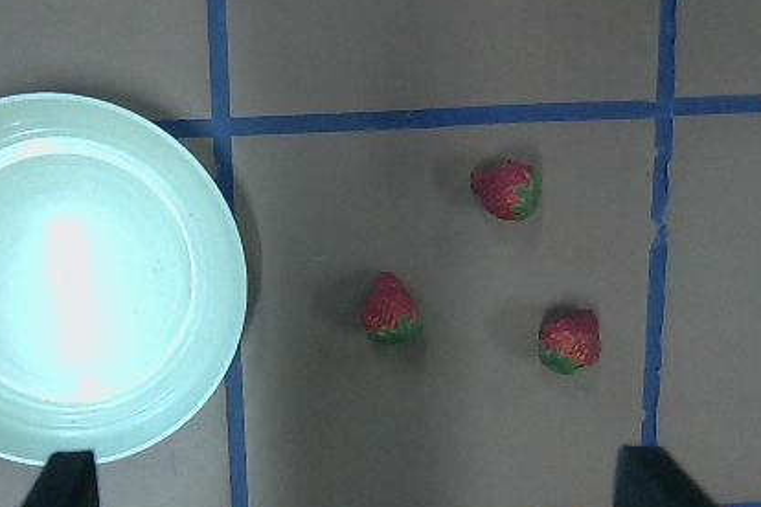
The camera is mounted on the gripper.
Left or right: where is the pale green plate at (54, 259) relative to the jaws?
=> Left.
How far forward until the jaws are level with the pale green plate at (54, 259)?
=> Around 0.300 m.
